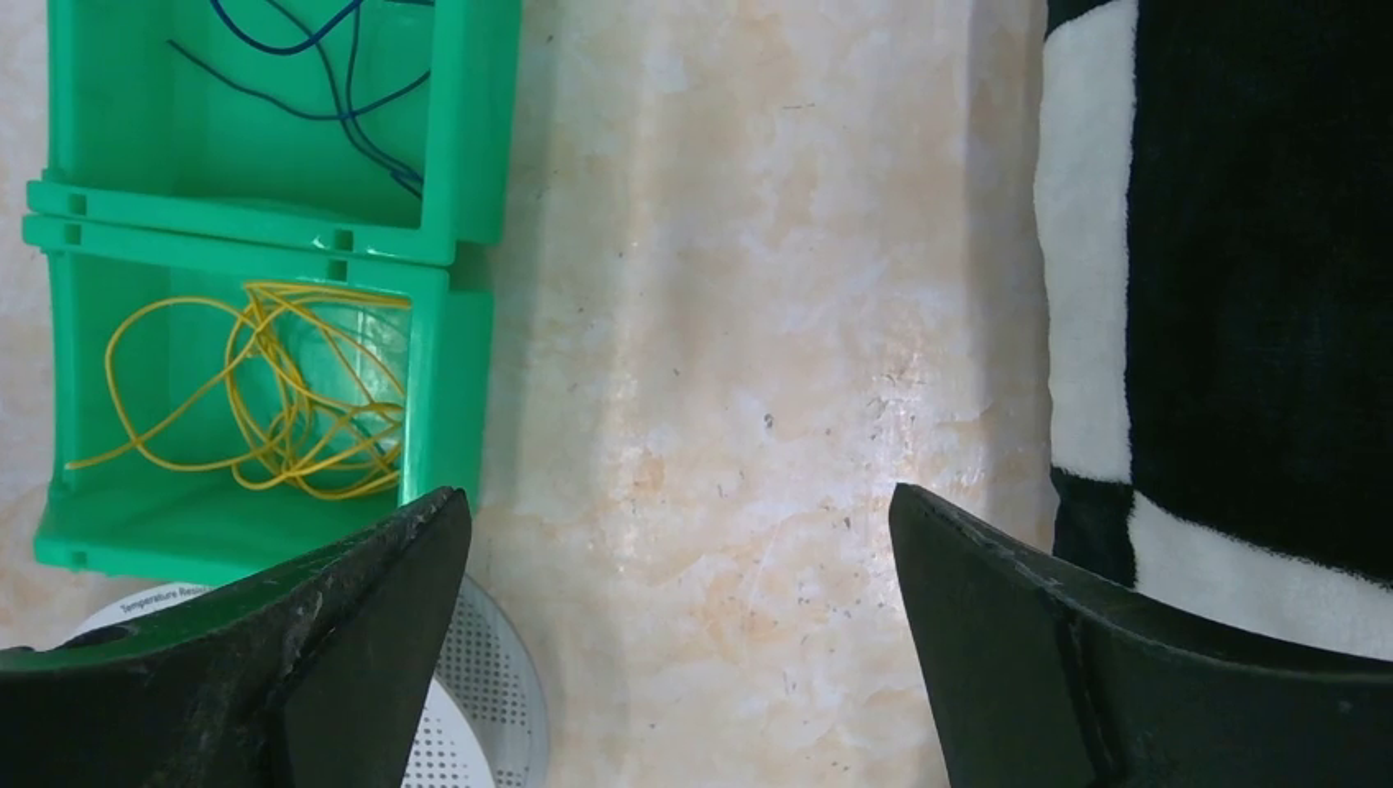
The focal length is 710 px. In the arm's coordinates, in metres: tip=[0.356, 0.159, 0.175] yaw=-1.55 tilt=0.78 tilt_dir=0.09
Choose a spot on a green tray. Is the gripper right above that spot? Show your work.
Green tray: pixel (181, 156)
Going straight down, the gripper lands at: (710, 413)
Gap right in the image ≈ -0.224 m
Gap up in the image ≈ 0.109 m
Image right, in the arm's axes = (cos(yaw), sin(yaw)) = (cos(-1.55), sin(-1.55)) = (0.021, -1.000)
Image up, in the arm's axes = (-sin(yaw), cos(yaw)) = (1.000, 0.021)
Move = gap right * image right + gap up * image up = -0.224 * (0.021, -1.000) + 0.109 * (1.000, 0.021) = (0.104, 0.226) m
Goal = tip + move = (0.356, 0.159) + (0.104, 0.226) = (0.460, 0.385) m
Length of the move = sqrt(0.104^2 + 0.226^2) = 0.249 m
Lined up (within 0.02 m)? 0.249 >= 0.02, so no
